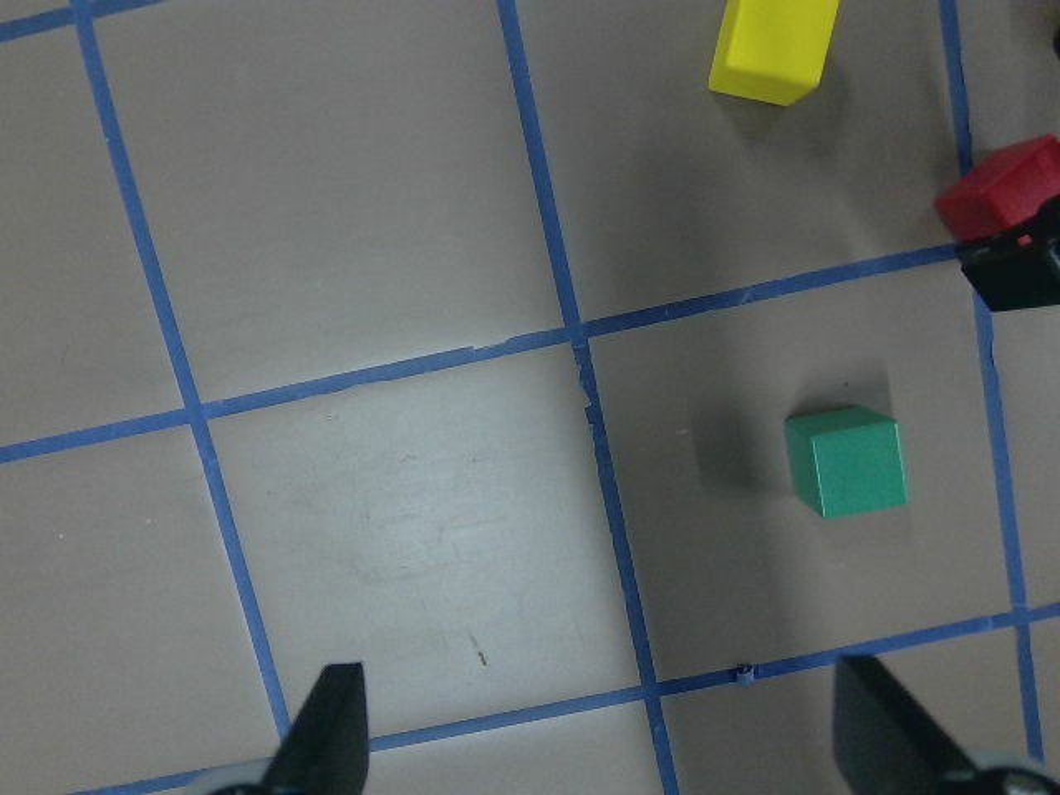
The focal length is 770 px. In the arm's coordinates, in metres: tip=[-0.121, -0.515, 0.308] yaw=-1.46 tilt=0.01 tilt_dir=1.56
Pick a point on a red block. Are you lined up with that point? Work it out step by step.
Red block: at (1006, 189)
Where the gripper would land: (562, 436)
Gap right in the picture ≈ 0.232 m
Gap up in the picture ≈ 0.135 m
Picture right, in the arm's axes = (cos(yaw), sin(yaw)) = (cos(-1.46), sin(-1.46)) = (0.111, -0.994)
Picture up, in the arm's axes = (-sin(yaw), cos(yaw)) = (0.994, 0.111)
Move = gap right × picture right + gap up × picture up = 0.232 × (0.111, -0.994) + 0.135 × (0.994, 0.111) = (0.160, -0.216) m
New position = tip + move = (-0.121, -0.515) + (0.160, -0.216) = (0.039, -0.731) m
Length of the move = √(0.160² + (-0.216)²) = 0.269 m
Lined up (within 0.02 m)? 0.269 ≥ 0.02, so no
